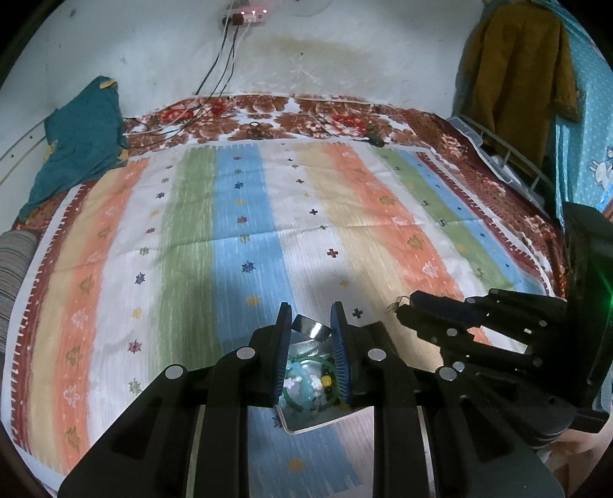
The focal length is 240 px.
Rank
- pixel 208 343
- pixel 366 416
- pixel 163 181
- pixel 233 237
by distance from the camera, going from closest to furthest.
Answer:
pixel 366 416
pixel 208 343
pixel 233 237
pixel 163 181

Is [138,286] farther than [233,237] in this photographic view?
No

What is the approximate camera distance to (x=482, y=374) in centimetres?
8.3

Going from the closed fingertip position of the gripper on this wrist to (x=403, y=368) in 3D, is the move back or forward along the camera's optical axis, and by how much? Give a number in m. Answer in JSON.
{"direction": "back", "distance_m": 0.062}

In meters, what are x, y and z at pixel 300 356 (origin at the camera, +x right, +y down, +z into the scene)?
(-0.013, 0.128, 0.270)

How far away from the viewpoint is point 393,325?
0.325m

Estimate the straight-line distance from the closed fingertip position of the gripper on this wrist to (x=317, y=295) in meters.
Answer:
0.218

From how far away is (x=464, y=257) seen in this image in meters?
0.453

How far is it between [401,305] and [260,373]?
0.414 ft

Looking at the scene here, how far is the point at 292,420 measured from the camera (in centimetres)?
22.1

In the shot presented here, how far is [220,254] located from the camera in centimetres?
37.1

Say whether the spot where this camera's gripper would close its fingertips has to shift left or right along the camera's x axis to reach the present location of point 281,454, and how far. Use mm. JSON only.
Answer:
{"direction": "left", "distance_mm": 32}

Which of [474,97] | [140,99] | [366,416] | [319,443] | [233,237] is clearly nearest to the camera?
[319,443]

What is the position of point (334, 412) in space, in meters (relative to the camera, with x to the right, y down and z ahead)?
(0.028, 0.191, 0.233)

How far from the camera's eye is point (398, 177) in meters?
0.637

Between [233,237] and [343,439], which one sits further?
[233,237]

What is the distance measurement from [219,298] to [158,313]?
98 millimetres

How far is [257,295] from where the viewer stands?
33.4 cm

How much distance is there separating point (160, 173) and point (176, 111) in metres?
0.431

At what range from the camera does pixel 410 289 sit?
0.377 m

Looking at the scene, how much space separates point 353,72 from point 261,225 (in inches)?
34.71

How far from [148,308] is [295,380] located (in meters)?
0.234

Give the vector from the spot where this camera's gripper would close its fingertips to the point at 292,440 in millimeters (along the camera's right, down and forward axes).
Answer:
(-20, 178, 73)

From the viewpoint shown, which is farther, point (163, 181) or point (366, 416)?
point (163, 181)

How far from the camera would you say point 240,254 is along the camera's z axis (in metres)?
0.376

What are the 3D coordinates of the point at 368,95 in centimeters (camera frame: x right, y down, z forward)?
(27.2, -73.9, 90.4)

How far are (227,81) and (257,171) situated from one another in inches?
22.03
